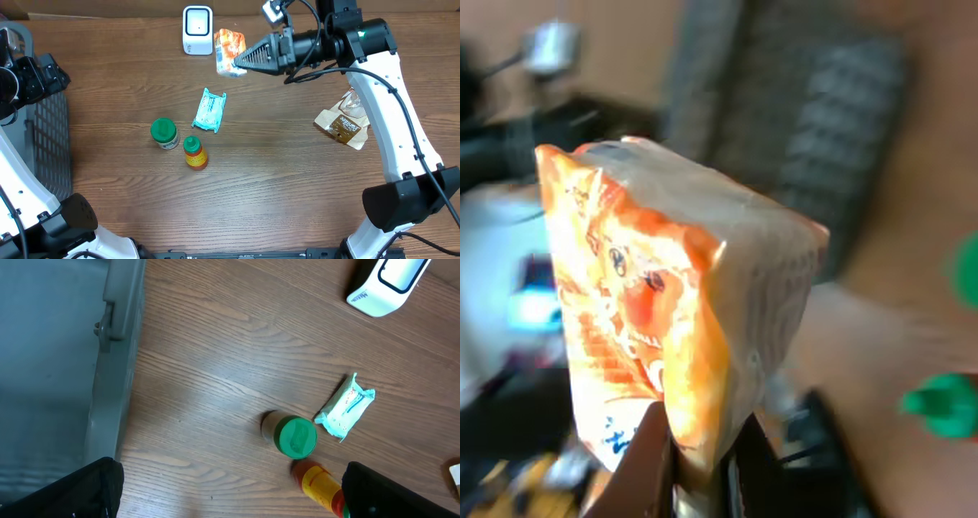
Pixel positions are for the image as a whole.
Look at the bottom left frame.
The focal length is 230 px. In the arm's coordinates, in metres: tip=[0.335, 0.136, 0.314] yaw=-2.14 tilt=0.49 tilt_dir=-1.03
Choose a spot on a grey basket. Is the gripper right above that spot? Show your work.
Grey basket: at (49, 367)
Spot straight below the gripper: (187, 403)
Error right in the image: about -0.213 m
Error up in the image: about 0.058 m
Image right, in the arm's axes = (cos(yaw), sin(yaw)) = (cos(-2.14), sin(-2.14)) = (-0.539, -0.842)
Image up, in the arm's axes = (-sin(yaw), cos(yaw)) = (0.842, -0.539)
Move = error right * image right + error up * image up = -0.213 * (-0.539, -0.842) + 0.058 * (0.842, -0.539) = (0.164, 0.148) m
Goal = tip + move = (0.335, 0.136) + (0.164, 0.148) = (0.499, 0.284) m
Length of the move = sqrt(0.164^2 + 0.148^2) = 0.221 m
Lined up (within 0.02 m)? 0.221 >= 0.02, so no
